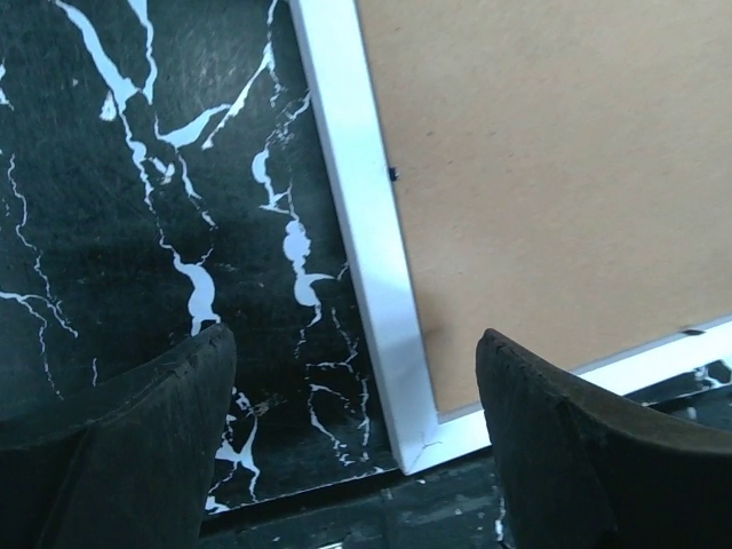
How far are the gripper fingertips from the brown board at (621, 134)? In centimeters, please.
12.0 cm.
